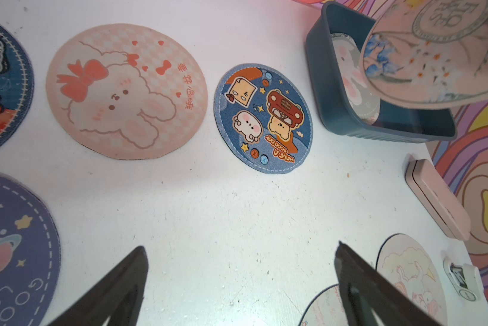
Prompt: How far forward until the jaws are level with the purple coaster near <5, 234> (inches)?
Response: Something like 2.3 in.

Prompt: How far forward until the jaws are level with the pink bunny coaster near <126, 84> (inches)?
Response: Something like 7.6 in.

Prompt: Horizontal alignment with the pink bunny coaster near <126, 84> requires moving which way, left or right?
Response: Left!

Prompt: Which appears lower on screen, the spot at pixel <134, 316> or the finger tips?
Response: In the camera image, the spot at pixel <134, 316> appears lower than the finger tips.

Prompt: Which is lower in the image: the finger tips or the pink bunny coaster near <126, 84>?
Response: The finger tips are lower in the image.

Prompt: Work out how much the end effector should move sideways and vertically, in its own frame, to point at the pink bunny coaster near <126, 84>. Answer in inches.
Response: It's 5.6 in to the left and 1.5 in up.

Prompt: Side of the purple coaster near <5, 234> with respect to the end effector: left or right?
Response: Left, I think.

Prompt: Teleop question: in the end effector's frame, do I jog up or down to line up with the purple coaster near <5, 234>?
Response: In the end effector's frame, the vertical direction toward the purple coaster near <5, 234> is down.

